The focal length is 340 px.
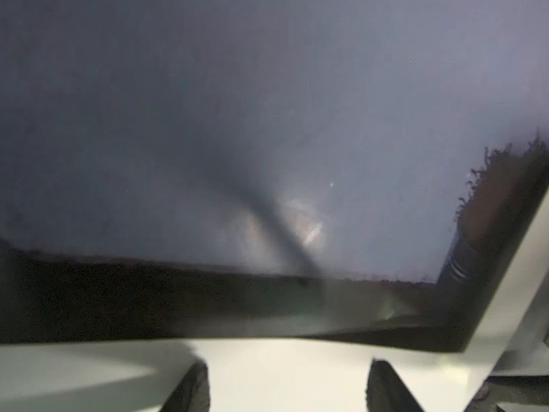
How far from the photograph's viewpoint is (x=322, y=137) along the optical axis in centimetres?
7.9

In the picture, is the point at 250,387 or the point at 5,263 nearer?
the point at 5,263

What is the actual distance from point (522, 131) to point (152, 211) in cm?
11.4

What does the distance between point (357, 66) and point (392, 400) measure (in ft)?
0.247

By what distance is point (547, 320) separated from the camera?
0.182m

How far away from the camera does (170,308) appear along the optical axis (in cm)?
8.5

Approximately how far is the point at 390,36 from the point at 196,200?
2.21 inches

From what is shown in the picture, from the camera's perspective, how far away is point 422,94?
0.084 metres

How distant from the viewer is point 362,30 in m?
0.071

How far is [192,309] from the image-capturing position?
0.288 ft

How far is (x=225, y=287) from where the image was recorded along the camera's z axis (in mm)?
88

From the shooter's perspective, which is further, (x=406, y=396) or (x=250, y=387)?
(x=250, y=387)

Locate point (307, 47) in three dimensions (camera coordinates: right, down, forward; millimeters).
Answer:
(7, -31, 68)

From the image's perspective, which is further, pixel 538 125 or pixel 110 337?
pixel 538 125

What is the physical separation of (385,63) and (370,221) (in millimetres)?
41

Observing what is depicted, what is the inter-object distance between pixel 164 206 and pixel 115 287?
0.068 feet

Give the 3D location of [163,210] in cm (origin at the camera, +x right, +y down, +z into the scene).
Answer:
(-2.4, 0.1, 7.4)

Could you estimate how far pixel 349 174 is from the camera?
3.41 inches

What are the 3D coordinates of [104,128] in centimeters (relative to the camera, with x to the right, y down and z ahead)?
(-3.1, -1.3, 6.3)

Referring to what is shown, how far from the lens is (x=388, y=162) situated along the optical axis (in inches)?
3.52

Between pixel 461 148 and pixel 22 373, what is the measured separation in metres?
0.124
